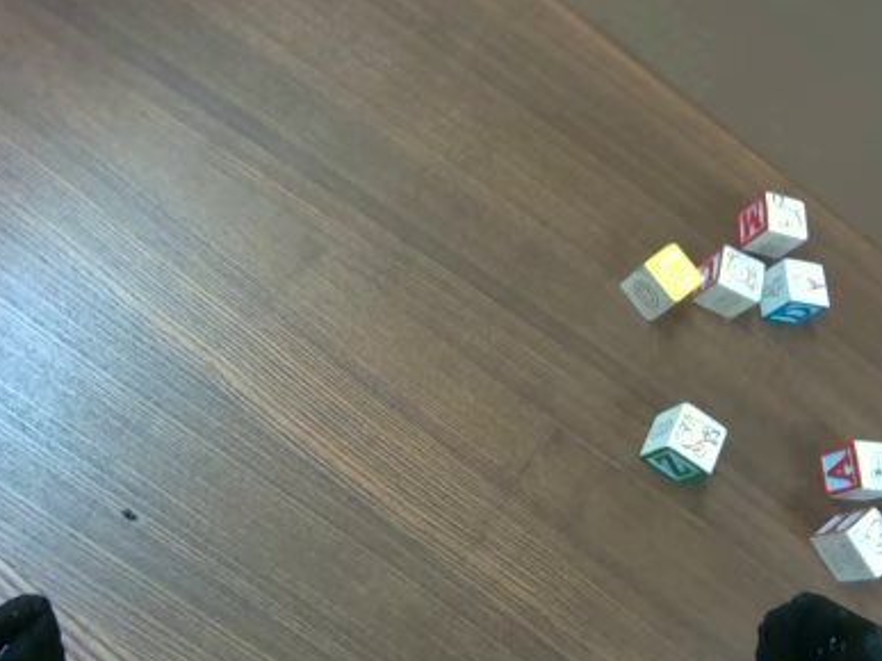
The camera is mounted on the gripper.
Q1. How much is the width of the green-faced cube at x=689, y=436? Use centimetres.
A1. Looks like 3.9 centimetres.

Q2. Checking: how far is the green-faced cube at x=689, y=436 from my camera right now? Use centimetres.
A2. About 40.5 centimetres from the camera.

